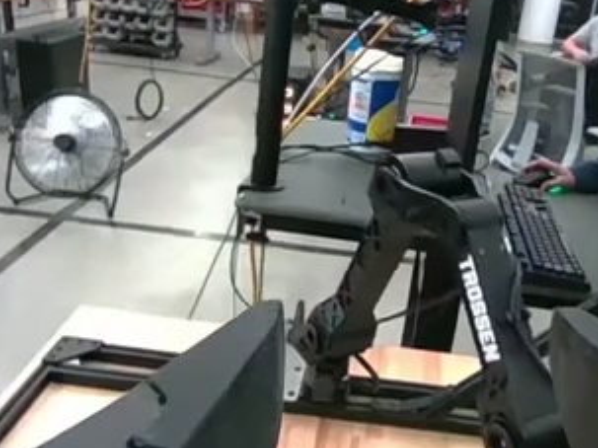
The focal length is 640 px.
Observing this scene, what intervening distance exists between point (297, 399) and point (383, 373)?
0.15 meters

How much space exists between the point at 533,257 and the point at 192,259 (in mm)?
2315

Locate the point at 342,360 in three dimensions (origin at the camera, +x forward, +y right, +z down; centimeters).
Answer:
(86.4, 6.0, 18.4)

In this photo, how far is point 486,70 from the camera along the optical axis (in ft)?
3.06

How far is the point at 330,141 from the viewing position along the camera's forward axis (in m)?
1.45

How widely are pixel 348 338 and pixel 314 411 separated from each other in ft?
0.39

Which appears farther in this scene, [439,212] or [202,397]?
[439,212]

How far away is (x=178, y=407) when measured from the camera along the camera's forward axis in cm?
7.0

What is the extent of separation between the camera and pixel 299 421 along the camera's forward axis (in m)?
0.84

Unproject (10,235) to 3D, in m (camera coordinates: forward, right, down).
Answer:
(3.257, -1.384, 0.056)

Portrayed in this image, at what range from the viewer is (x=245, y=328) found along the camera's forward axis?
0.10 m

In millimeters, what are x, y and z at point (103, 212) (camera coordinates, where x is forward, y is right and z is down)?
(3569, -1038, -65)

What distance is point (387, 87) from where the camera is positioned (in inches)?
53.21

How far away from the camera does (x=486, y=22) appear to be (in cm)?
91.7

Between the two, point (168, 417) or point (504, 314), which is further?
point (504, 314)

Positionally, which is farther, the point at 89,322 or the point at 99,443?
the point at 89,322

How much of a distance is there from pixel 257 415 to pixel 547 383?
48.2 cm

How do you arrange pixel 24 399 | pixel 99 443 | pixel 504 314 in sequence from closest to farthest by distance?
pixel 99 443
pixel 504 314
pixel 24 399

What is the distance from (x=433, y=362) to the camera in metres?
0.96

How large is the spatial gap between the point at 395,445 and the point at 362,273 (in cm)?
25.1

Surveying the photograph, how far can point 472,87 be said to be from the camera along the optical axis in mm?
955

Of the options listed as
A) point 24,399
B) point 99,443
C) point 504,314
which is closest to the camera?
point 99,443
